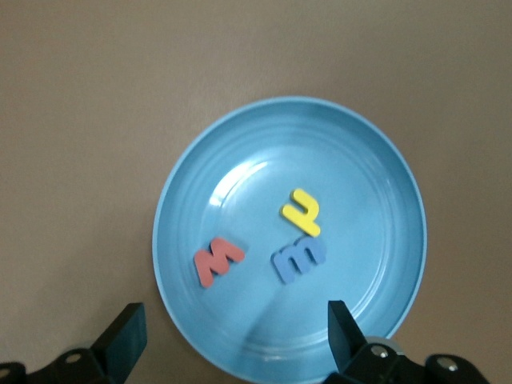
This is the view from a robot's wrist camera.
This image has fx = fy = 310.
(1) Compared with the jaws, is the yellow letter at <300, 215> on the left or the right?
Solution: right
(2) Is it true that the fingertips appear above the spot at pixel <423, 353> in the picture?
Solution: yes
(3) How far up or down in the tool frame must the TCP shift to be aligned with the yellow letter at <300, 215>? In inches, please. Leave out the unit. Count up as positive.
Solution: 1.4
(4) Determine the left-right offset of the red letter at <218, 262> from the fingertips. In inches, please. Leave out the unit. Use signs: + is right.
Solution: -0.6
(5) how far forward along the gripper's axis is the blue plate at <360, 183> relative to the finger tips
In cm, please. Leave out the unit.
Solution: 8.5
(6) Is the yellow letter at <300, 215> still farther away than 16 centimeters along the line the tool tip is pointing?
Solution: no
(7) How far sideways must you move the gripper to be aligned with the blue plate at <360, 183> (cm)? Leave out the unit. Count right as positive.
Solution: 9.2
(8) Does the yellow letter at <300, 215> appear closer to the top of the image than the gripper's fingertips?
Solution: yes
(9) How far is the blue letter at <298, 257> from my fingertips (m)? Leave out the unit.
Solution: 0.078
